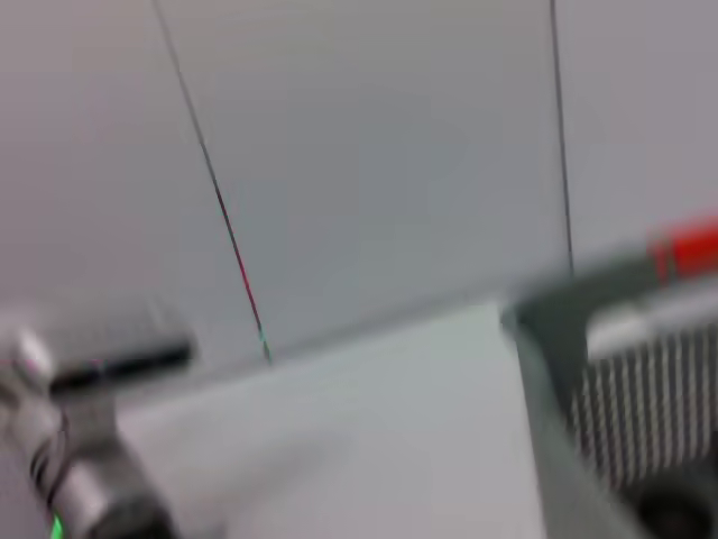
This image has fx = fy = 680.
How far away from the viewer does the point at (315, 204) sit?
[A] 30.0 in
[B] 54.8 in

A

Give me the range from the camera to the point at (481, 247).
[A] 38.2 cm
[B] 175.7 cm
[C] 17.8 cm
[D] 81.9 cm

D

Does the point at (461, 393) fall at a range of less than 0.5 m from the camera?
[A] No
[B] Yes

A

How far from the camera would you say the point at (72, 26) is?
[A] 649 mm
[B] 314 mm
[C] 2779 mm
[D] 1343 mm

A

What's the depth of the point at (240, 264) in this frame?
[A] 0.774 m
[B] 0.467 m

A

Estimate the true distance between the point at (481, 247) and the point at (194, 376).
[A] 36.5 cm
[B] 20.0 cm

A

